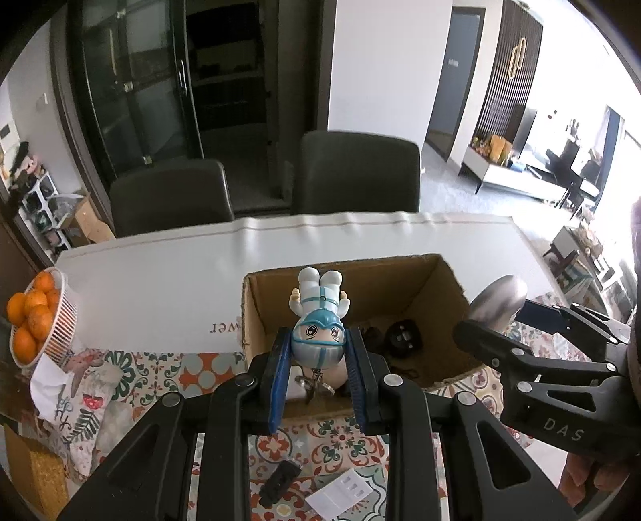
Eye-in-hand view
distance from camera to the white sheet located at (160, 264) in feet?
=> 1.5
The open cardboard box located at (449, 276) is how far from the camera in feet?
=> 0.9
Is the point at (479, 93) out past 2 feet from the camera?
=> yes
